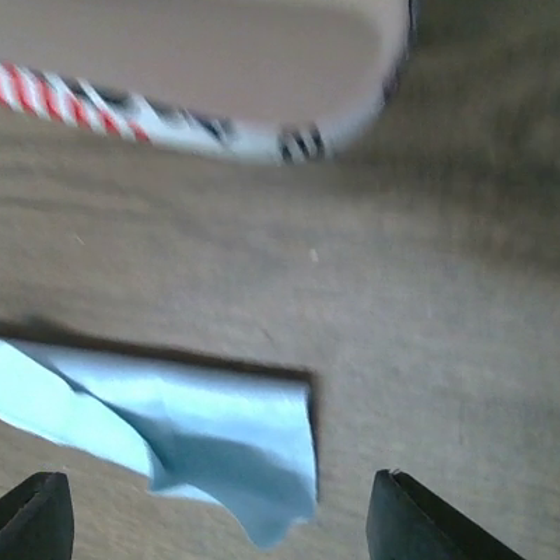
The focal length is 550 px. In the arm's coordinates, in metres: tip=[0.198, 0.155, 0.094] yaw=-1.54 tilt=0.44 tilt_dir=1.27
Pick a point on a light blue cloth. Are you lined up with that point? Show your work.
Light blue cloth: pixel (216, 436)
Spot straight below the gripper: (330, 347)
Offset right in the image ~ -0.037 m
Offset up in the image ~ -0.037 m
Image right, in the arm's axes = (cos(yaw), sin(yaw)) = (cos(-1.54), sin(-1.54)) = (0.031, -1.000)
Image up, in the arm's axes = (-sin(yaw), cos(yaw)) = (1.000, 0.031)
Move = offset right * image right + offset up * image up = -0.037 * (0.031, -1.000) + (-0.037) * (1.000, 0.031) = (-0.038, 0.036) m
New position = tip + move = (0.198, 0.155) + (-0.038, 0.036) = (0.160, 0.191) m
Length of the move = sqrt((-0.038)**2 + 0.036**2) = 0.052 m
Lined up (within 0.02 m)? 0.052 >= 0.02, so no
